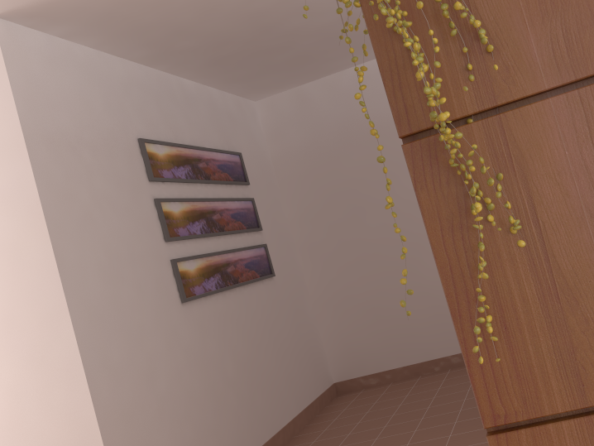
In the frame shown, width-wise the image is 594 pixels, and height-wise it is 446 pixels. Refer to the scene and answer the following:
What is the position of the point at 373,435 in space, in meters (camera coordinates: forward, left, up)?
(4.34, -0.45, -1.26)

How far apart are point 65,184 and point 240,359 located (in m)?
1.67

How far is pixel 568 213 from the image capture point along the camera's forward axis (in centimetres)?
91

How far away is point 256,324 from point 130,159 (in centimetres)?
149

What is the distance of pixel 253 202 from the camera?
5415 mm

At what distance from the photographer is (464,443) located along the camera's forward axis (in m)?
3.67

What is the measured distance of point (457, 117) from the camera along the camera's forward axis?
949 mm

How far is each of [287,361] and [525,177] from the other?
443 centimetres

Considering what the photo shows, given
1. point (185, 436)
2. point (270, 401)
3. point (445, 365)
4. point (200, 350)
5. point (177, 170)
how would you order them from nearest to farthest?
point (185, 436) → point (200, 350) → point (177, 170) → point (270, 401) → point (445, 365)

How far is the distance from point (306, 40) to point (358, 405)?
2604 millimetres

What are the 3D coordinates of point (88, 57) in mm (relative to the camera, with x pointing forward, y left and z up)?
(3906, 1093, 869)

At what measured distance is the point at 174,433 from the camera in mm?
3670

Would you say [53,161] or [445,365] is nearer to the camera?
[53,161]

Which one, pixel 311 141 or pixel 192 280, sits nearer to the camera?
pixel 192 280

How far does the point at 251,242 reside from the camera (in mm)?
5203

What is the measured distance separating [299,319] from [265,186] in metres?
1.07

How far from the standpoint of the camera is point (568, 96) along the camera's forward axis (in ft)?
2.96

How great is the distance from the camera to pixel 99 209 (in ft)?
11.9

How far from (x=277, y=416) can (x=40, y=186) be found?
2325 millimetres

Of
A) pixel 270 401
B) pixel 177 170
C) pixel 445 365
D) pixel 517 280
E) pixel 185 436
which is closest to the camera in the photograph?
pixel 517 280

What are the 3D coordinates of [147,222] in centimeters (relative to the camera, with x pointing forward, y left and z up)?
(399, 80, 1)

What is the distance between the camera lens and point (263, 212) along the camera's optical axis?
559 centimetres

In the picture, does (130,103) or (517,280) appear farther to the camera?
(130,103)
